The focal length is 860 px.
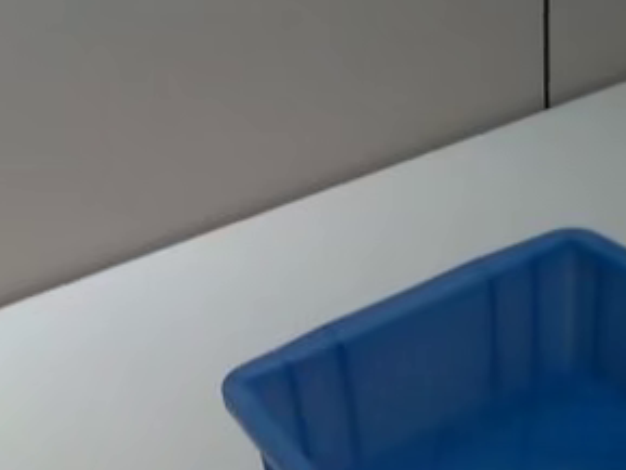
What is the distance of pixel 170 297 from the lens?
431 millimetres

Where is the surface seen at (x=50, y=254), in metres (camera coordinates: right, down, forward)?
(-0.169, 0.012, 0.538)

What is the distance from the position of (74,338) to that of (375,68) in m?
0.31

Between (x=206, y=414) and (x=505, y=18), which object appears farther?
(x=505, y=18)

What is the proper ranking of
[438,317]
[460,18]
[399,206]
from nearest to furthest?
[438,317] < [399,206] < [460,18]

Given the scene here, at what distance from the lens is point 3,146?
499mm

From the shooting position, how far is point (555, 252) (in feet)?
1.22

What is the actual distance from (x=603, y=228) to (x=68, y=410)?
0.28 metres

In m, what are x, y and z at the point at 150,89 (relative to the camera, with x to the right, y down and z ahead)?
(-0.101, -0.089, 0.532)

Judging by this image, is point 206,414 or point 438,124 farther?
point 438,124

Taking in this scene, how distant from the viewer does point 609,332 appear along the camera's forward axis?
1.226 feet

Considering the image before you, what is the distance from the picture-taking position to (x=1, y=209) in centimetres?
51.4

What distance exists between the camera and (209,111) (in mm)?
560

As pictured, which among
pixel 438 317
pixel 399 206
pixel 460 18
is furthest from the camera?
pixel 460 18

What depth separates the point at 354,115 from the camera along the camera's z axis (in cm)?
61.5

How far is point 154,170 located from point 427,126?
21.0cm

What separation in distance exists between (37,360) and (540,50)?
450mm

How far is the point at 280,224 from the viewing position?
0.48 metres

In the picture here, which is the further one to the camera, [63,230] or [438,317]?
[63,230]

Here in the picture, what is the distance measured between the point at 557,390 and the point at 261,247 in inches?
6.63

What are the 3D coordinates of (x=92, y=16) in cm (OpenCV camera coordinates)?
(-12.8, -12.6, 49.4)

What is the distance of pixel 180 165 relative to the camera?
1.844 feet

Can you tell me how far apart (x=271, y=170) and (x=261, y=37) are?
8.8 cm
